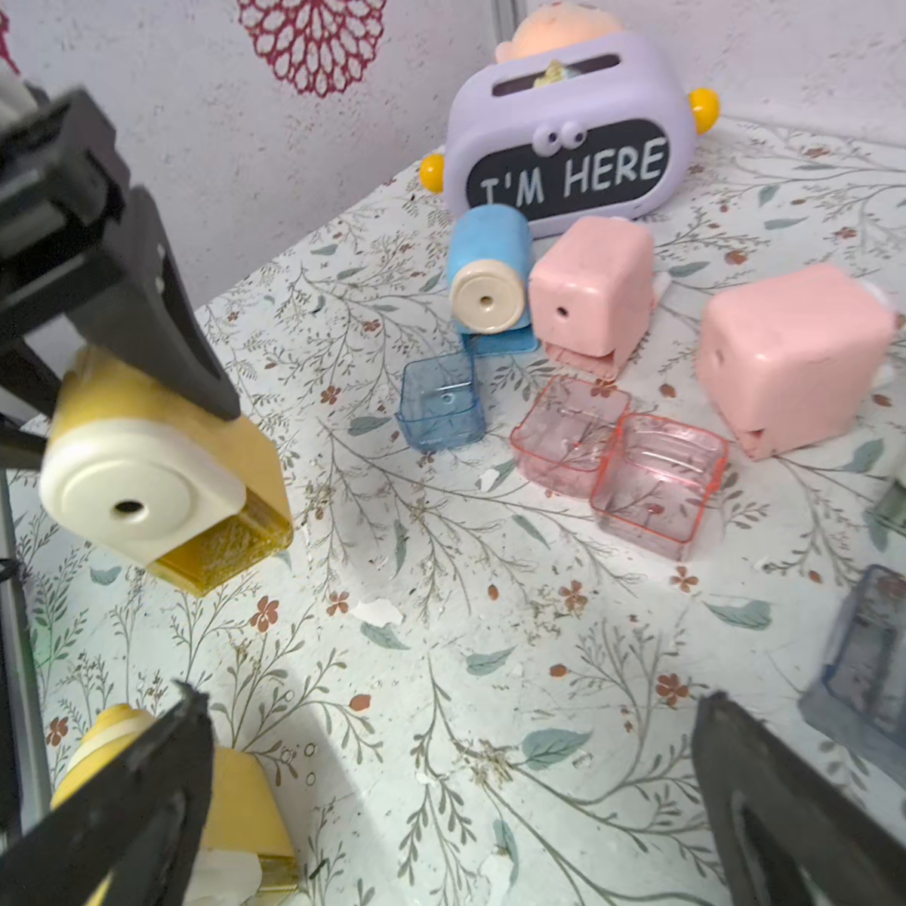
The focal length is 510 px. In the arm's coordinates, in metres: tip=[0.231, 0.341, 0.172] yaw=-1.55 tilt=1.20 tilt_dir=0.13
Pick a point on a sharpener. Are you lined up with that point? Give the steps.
Sharpener: at (155, 478)
Going straight down, the gripper lands at: (557, 839)
Gap right in the image ≈ -0.100 m
Gap up in the image ≈ 0.074 m
Image right, in the arm's axes = (cos(yaw), sin(yaw)) = (cos(-1.55), sin(-1.55)) = (0.021, -1.000)
Image up, in the arm's axes = (-sin(yaw), cos(yaw)) = (1.000, 0.021)
Move = gap right × image right + gap up × image up = -0.100 × (0.021, -1.000) + 0.074 × (1.000, 0.021) = (0.072, 0.102) m
Goal = tip + move = (0.231, 0.341) + (0.072, 0.102) = (0.303, 0.443) m
Distance to move = √(0.072² + 0.102²) = 0.125 m
Lined up (within 0.02 m)? 0.125 ≥ 0.02, so no
